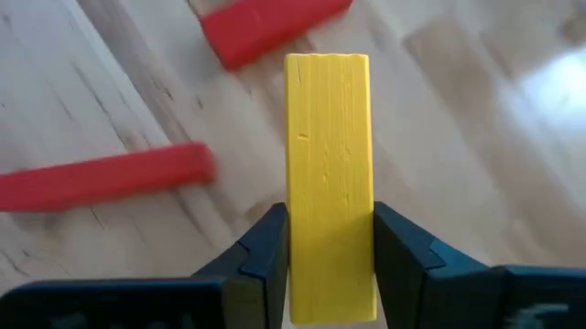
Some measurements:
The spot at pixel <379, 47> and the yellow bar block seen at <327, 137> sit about 9.0 centimetres from each other.
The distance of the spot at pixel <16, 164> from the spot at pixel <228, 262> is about 13.4 centimetres.
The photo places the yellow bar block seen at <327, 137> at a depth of 10.2 centimetres.
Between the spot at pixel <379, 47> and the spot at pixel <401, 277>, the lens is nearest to the spot at pixel <401, 277>.
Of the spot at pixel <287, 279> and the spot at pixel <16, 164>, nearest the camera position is the spot at pixel <287, 279>.
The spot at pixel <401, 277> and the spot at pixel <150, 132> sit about 12.8 centimetres from each other.
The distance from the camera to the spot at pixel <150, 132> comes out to 14.3 centimetres.
